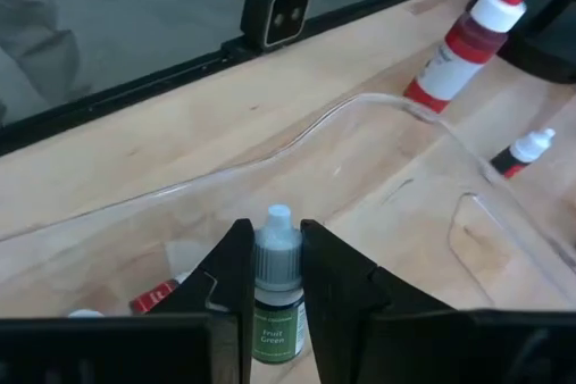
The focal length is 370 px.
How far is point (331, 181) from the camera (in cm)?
24.9
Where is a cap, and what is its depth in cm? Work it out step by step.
Pixel: (278, 238)
Opposite edges: (278, 205), (278, 291)
Size in pixels = 291 − 205 = 86 px
Actual size ≈ 2.3 cm
Depth = focal length × actual size ÷ size in pixels = 370 × 2.3 ÷ 86 = 9.9 cm
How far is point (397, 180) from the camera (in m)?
0.26
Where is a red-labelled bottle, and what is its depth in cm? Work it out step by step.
Pixel: (475, 38)
Opposite edges: (455, 24), (493, 55)
Size in pixels = √((493 − 455)² + (55 − 24)²) = 49 px
Actual size ≈ 3.3 cm
Depth = focal length × actual size ÷ size in pixels = 370 × 3.3 ÷ 49 = 24.9 cm
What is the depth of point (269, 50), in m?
0.30
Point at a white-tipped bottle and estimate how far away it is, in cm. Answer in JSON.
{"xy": [278, 320], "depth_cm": 9.9}
